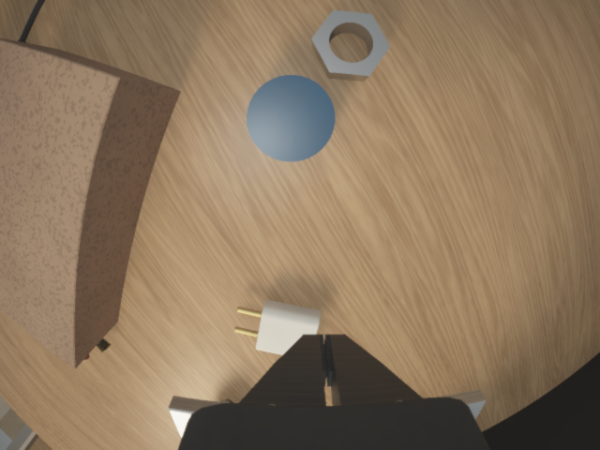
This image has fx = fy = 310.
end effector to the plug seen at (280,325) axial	73 mm.
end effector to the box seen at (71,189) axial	24 mm.
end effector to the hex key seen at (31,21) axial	98 mm.
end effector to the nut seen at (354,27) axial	78 mm.
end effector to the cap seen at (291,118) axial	68 mm.
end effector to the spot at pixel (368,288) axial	88 mm.
